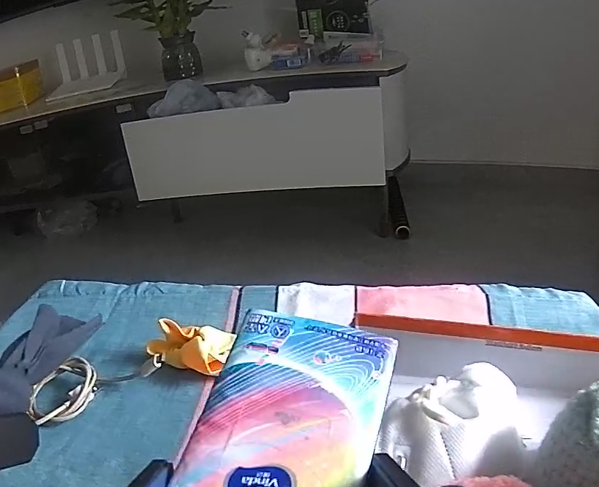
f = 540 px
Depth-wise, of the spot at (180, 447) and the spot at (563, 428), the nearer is the spot at (563, 428).
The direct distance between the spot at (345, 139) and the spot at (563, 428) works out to 0.970 metres.
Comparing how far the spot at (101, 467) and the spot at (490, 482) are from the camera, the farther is the spot at (101, 467).
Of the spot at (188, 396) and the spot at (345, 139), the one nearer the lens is the spot at (188, 396).
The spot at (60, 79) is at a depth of 1.502 metres.
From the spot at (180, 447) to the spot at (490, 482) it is 0.198 metres.
